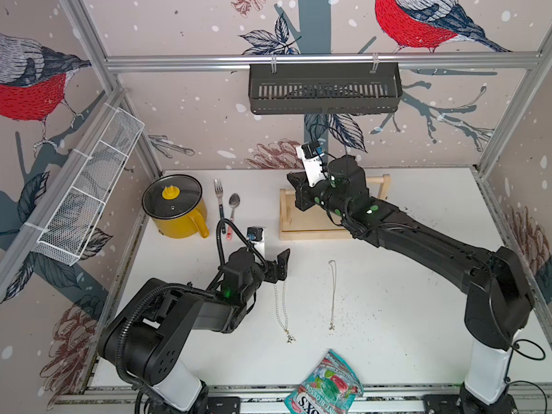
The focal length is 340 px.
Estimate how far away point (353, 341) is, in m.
0.856
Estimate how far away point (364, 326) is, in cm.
87.9
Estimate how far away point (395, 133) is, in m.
1.170
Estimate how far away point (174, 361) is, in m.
0.489
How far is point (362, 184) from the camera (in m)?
0.646
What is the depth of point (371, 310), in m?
0.903
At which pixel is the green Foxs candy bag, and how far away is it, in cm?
(334, 377), 76.2 cm
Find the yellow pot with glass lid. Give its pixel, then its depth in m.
(177, 205), 0.976 m
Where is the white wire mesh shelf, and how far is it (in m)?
(64, 239), 0.733 m
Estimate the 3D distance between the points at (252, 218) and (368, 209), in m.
0.521
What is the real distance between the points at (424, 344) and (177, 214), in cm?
73.3
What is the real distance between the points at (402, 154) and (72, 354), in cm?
113.6
